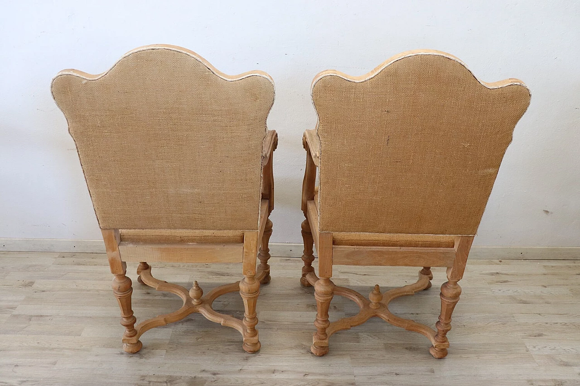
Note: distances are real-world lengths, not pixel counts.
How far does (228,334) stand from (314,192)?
26.2 inches

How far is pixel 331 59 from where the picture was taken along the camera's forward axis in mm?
1860

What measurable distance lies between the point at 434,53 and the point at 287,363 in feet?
3.78

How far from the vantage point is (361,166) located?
1239mm

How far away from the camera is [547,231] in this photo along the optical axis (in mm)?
2236

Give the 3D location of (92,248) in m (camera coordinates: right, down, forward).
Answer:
(-1.04, 0.29, 2.25)

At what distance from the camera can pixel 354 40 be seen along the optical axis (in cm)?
183

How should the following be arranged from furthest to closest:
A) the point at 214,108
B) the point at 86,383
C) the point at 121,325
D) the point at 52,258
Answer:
the point at 52,258
the point at 121,325
the point at 86,383
the point at 214,108

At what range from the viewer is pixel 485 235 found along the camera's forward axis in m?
2.25

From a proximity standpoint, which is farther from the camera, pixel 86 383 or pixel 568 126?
pixel 568 126

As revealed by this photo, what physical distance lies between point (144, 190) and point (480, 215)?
104 cm

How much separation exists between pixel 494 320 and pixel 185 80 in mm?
1567

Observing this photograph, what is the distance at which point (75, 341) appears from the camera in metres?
1.63

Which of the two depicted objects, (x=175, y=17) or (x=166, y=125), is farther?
(x=175, y=17)

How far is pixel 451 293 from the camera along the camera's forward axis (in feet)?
4.86

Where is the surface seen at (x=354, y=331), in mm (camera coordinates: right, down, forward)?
(262, 564, 1728)

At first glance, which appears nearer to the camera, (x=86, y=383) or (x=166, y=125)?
(x=166, y=125)

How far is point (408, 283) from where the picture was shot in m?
2.06

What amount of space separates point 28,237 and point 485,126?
7.30 feet

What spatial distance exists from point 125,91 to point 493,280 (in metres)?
1.86

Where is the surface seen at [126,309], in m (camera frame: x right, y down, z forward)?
(-0.59, 0.42, 1.53)

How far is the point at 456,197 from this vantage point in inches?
50.7

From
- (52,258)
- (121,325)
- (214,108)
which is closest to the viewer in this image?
(214,108)
